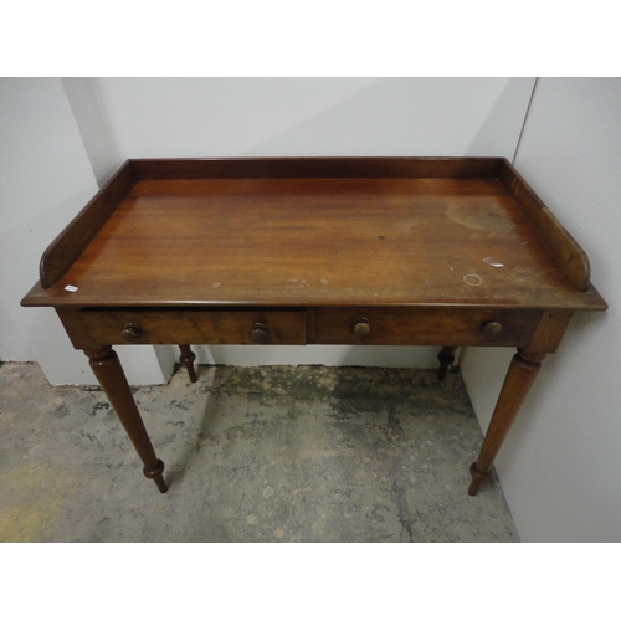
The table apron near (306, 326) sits 1.00 meters from the camera.
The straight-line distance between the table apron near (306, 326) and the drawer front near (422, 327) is 0.22 meters.
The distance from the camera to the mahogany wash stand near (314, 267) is 1.03 meters.
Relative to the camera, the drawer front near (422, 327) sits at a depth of 0.99 meters.
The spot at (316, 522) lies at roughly 1.32 meters from the camera.
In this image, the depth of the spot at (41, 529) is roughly 1.33 meters.
